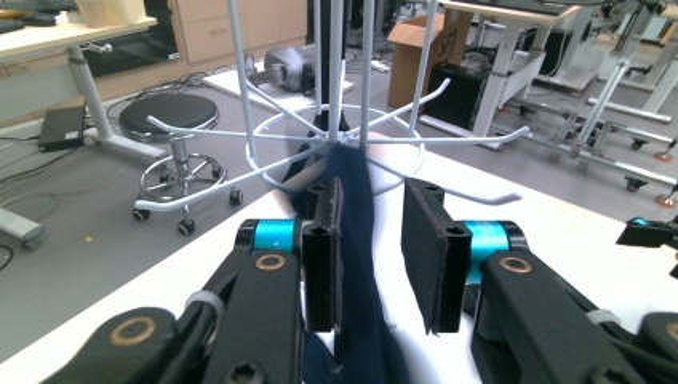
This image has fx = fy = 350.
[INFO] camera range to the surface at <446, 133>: 7 feet.
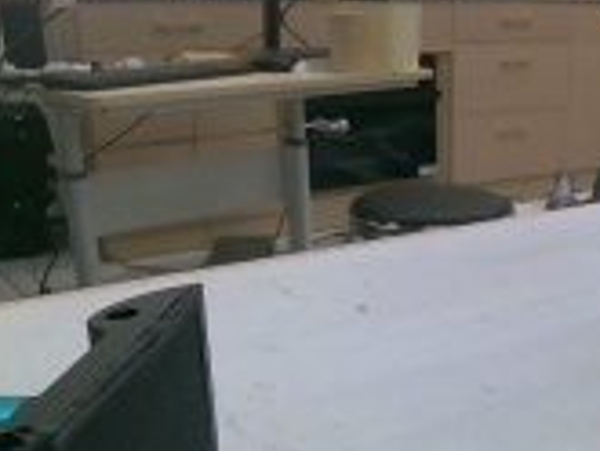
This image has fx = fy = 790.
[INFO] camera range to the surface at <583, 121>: 11 feet.
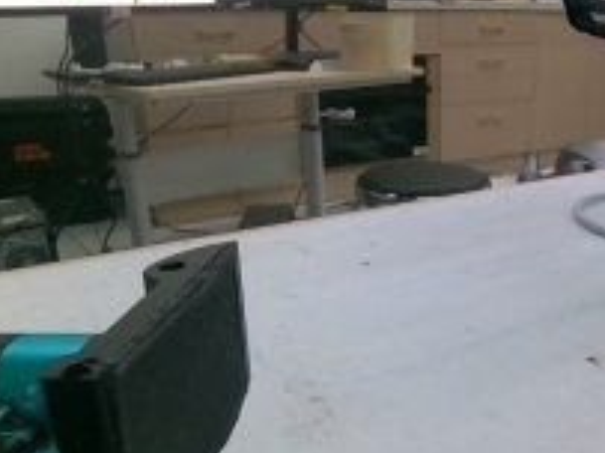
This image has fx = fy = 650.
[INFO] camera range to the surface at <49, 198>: 9 feet.
